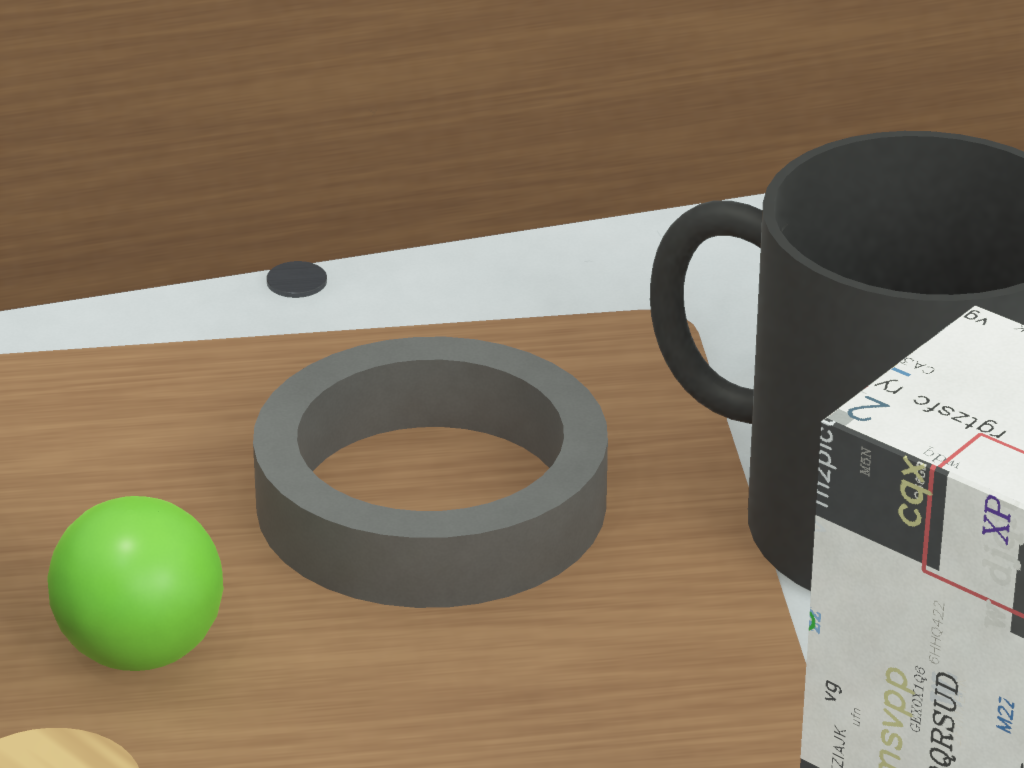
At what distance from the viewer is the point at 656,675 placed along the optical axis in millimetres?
925

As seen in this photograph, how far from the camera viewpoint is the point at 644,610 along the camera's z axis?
948mm

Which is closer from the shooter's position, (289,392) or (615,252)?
(289,392)

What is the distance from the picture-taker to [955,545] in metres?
0.729

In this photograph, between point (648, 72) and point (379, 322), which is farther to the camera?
point (648, 72)

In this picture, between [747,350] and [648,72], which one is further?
[648,72]

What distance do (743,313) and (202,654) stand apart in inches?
9.27

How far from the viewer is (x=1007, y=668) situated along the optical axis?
0.735 meters

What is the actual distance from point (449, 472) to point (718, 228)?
113 millimetres

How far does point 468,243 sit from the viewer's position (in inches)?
43.86

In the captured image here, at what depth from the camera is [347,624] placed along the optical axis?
943 millimetres

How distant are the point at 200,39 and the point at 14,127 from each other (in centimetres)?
8.3

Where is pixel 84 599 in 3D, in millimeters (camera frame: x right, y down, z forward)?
(-112, 56, 899)

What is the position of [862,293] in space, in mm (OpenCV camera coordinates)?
(91, -24, 895)

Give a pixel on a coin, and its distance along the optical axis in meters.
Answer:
[296, 279], 1.092 meters

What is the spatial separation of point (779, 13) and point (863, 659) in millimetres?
743

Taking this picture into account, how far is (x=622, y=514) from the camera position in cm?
98.6

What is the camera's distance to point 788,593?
959 millimetres
